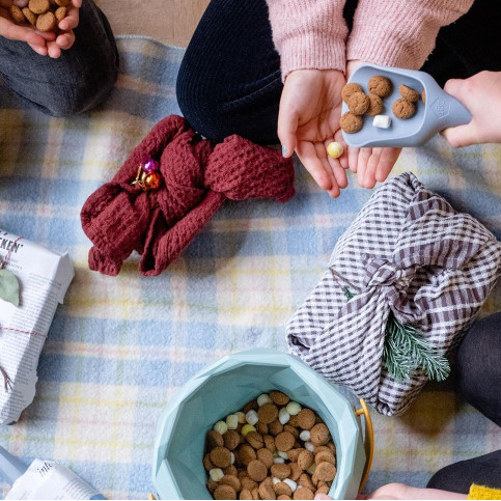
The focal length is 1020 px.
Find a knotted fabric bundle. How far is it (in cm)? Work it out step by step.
Position in the image: (395, 287)
Edges: (327, 379), (457, 213)
Span in pixels = sqrt((457 - 327)^2 + (379 - 213)^2) = 211 px
Real span: about 21.2 cm
Depth = focal length * real span / span in pixels = 1020 * 21.2 / 211 = 102.5 cm
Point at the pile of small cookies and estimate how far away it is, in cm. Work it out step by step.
Position in the image: (270, 452)
Edges: (203, 458), (334, 446)
Span in pixels = sqrt((334 - 203)^2 + (458 - 446)^2) = 132 px
Real span: about 13.3 cm
Depth = focal length * real span / span in pixels = 1020 * 13.3 / 132 = 102.8 cm
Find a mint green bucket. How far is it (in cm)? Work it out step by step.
Position in the image: (238, 392)
Edges: (159, 427), (368, 413)
Span in pixels = sqrt((368 - 159)^2 + (427 - 413)^2) = 209 px
Real span: about 20.2 cm
Depth = focal length * real span / span in pixels = 1020 * 20.2 / 209 = 98.6 cm
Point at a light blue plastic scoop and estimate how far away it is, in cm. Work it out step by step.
Position in the image: (412, 127)
Edges: (342, 112), (466, 108)
Span in pixels = sqrt((466 - 342)^2 + (112 - 108)^2) = 124 px
Real span: about 11.3 cm
Depth = focal length * real span / span in pixels = 1020 * 11.3 / 124 = 93.0 cm
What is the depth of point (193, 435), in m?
1.015
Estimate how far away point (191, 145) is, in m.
1.083
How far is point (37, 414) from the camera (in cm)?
108.3
